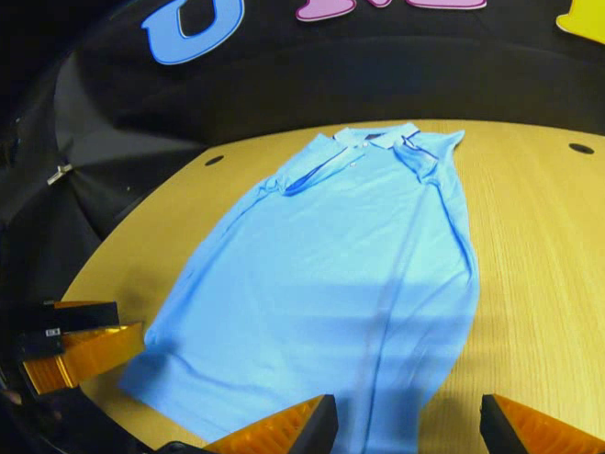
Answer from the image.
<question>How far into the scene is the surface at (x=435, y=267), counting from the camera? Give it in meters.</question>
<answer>0.229</answer>
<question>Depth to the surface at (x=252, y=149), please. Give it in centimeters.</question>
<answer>70.9</answer>
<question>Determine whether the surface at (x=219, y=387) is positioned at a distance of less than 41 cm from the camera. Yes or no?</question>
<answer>yes</answer>
